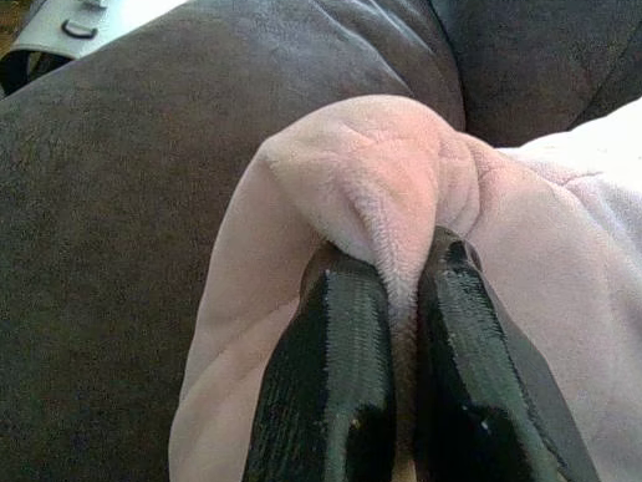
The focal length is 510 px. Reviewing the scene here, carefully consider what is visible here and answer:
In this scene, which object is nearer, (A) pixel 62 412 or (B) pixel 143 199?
(A) pixel 62 412

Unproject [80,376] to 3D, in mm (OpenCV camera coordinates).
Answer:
(-104, 58, 224)

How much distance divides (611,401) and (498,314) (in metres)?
0.06

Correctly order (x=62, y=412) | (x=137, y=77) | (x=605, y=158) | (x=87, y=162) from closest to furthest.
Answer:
(x=605, y=158), (x=62, y=412), (x=87, y=162), (x=137, y=77)

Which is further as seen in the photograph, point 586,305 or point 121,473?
point 121,473

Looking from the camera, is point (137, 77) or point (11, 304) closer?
point (11, 304)

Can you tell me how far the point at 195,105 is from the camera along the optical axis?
0.30 metres

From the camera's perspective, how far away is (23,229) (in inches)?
9.37

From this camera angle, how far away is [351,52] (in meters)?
0.40

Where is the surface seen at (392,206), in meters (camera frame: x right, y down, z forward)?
(0.011, -0.005, 0.077)

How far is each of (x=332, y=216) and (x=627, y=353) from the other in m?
0.08

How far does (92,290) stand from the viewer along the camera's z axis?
0.780 feet

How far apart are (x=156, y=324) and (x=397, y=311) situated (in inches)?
7.72

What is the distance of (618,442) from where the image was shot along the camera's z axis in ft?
0.33

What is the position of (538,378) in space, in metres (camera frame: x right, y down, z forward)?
(0.027, 0.017, 0.060)

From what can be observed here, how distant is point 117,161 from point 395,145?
21.9 cm

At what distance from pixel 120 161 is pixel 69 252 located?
0.184 feet

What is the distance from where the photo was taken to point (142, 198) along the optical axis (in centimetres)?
26.3

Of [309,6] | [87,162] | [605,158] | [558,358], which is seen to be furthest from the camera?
[309,6]

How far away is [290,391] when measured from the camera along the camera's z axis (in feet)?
0.20

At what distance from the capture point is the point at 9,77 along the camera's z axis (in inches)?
30.34

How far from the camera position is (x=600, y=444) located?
10.0 centimetres

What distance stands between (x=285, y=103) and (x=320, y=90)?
3.7cm
